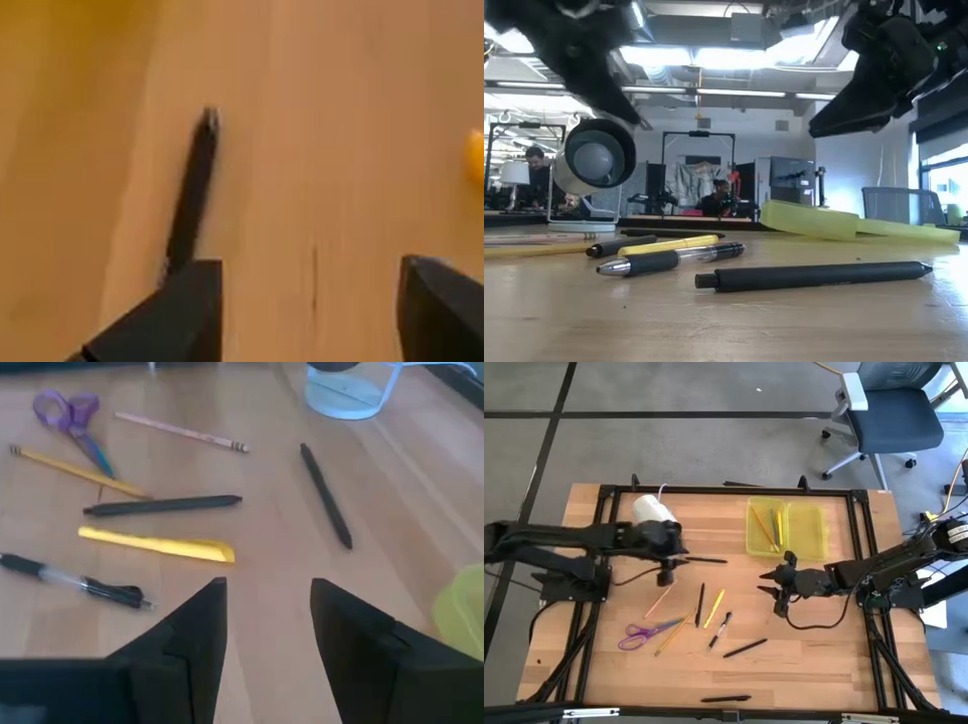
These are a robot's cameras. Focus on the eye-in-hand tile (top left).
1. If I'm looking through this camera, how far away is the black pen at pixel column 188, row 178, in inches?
About 10.9 in
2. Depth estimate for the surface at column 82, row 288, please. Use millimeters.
About 265 mm
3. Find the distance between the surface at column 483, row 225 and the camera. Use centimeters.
About 26.1 cm
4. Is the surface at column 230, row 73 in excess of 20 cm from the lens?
Yep
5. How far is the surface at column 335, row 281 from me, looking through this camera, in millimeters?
About 258 mm
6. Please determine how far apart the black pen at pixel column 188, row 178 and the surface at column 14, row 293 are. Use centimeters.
About 7.3 cm
